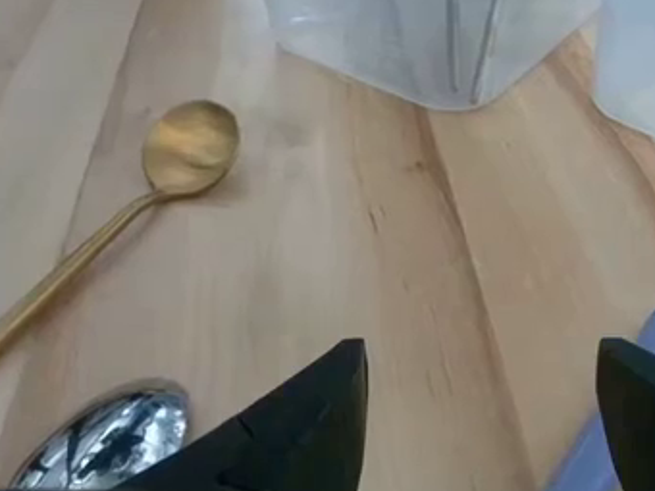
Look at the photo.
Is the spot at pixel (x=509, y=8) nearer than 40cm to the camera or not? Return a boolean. true
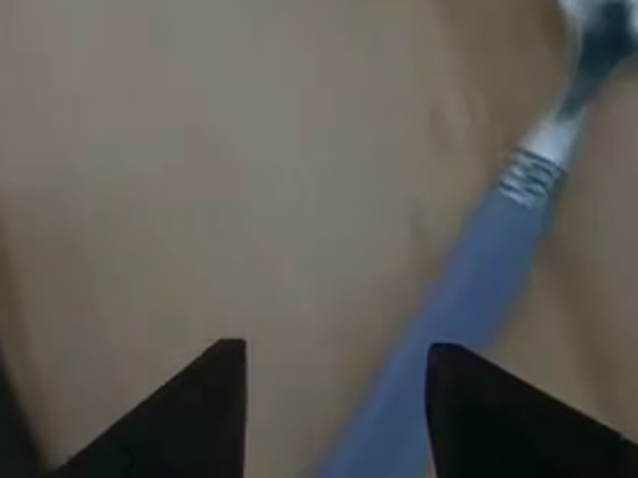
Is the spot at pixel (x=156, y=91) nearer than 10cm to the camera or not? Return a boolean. false
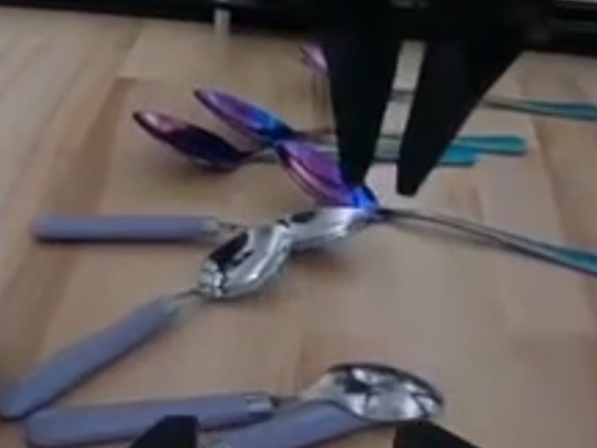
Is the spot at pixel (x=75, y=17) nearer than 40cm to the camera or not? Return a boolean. false
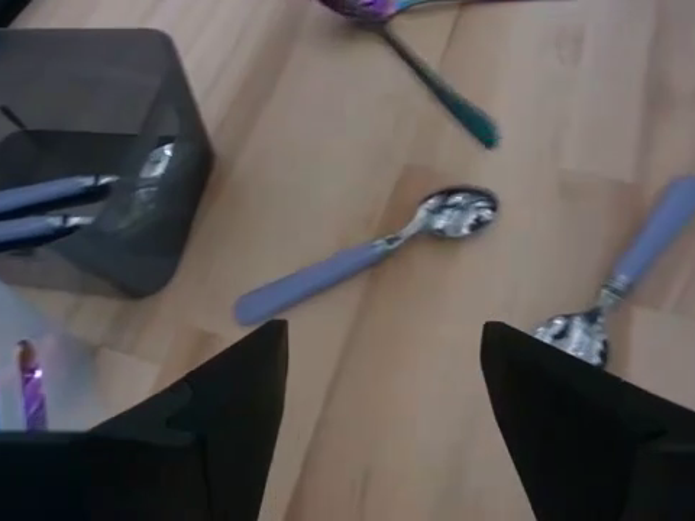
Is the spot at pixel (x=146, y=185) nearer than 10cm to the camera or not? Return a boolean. false
